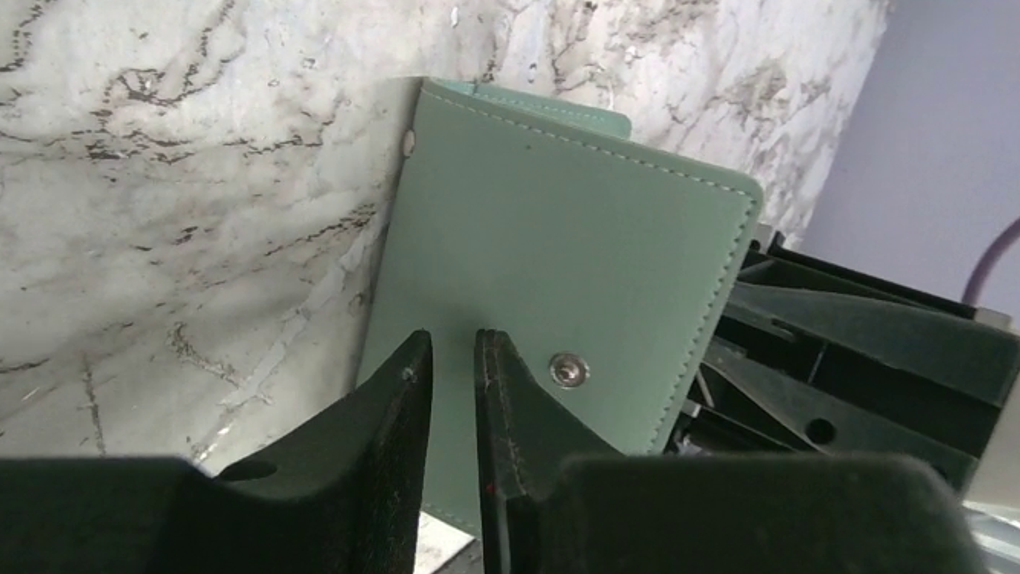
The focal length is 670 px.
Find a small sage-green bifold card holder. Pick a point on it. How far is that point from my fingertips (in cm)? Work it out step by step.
Where the fingertips would meet: pixel (453, 343), depth ~ 14.9 cm
Small sage-green bifold card holder: pixel (568, 241), depth ~ 14.8 cm
Ahead = object depth - fingertip depth = 14.8 - 14.9 = -0.1 cm
Right of the fingertips ~ 2.5 cm
Down from the fingertips ~ -2.3 cm
Total distance = sqrt(ahead**2 + right**2 + down**2) = sqrt((-0.1)**2 + 2.5**2 + (-2.3)**2) = 3.4 cm
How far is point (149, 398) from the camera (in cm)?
13.2
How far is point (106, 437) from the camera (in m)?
0.13
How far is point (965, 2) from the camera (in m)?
0.62
